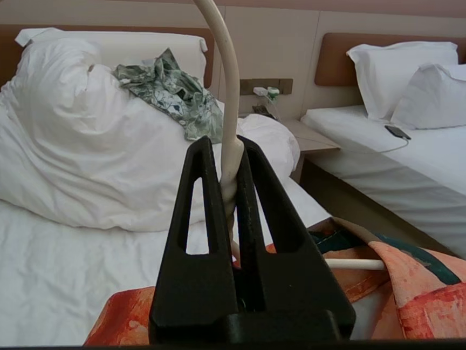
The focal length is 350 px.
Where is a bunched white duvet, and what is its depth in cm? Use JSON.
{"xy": [61, 148], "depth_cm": 91.8}
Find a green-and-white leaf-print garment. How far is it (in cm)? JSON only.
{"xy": [175, 98], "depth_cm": 95.7}
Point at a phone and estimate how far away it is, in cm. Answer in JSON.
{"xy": [396, 132], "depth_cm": 170.4}
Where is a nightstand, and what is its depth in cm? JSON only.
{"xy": [310, 141], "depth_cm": 178.5}
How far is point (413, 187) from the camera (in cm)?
141.3
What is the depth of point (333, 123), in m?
1.84
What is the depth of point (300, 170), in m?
1.92
